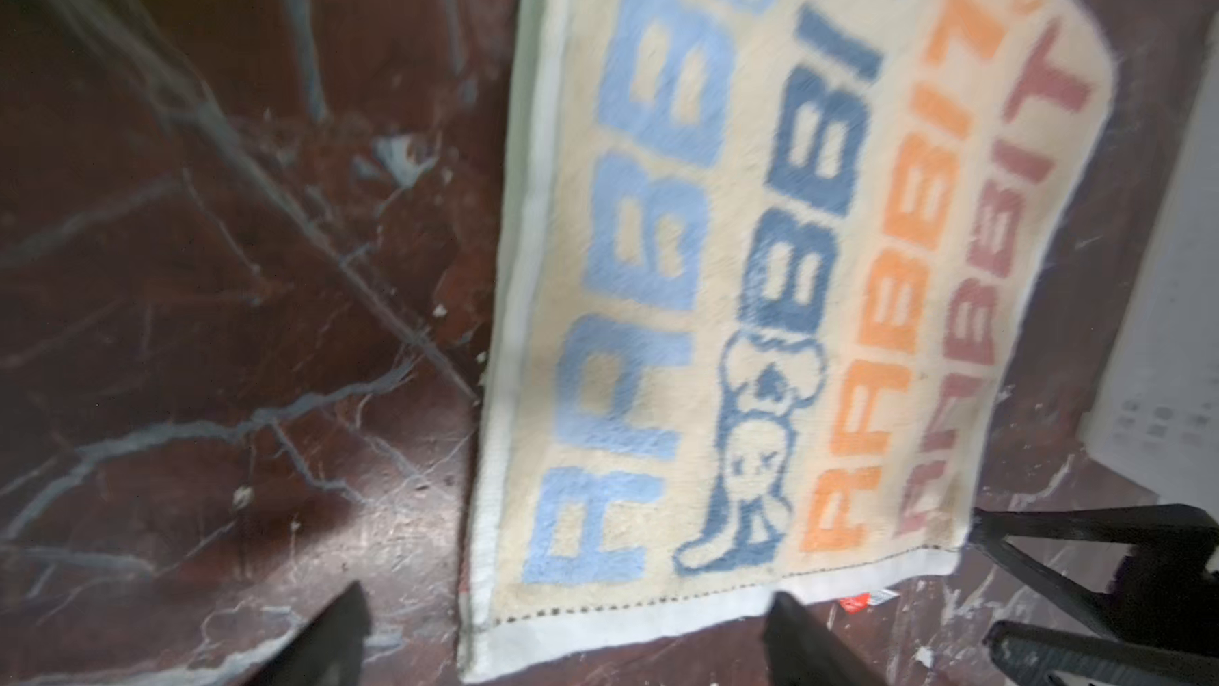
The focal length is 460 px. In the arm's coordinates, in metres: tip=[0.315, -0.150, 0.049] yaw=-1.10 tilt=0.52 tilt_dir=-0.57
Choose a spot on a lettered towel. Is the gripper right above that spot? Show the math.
Lettered towel: pixel (805, 132)
Spot straight below the gripper: (496, 523)
Offset right in the picture ≈ 0.101 m
Offset up in the picture ≈ 0.103 m
Picture right, in the arm's axes = (cos(yaw), sin(yaw)) = (cos(-1.10), sin(-1.10)) = (0.454, -0.891)
Picture up, in the arm's axes = (-sin(yaw), cos(yaw)) = (0.891, 0.454)
Move = offset right · picture right + offset up · picture up = 0.101 · (0.454, -0.891) + 0.103 · (0.891, 0.454) = (0.138, -0.043) m
Target = tip + move = (0.315, -0.150) + (0.138, -0.043) = (0.453, -0.193) m
Length of the move = √(0.138² + (-0.043)²) = 0.145 m
Lined up (within 0.02 m)? 0.145 ≥ 0.02, so no
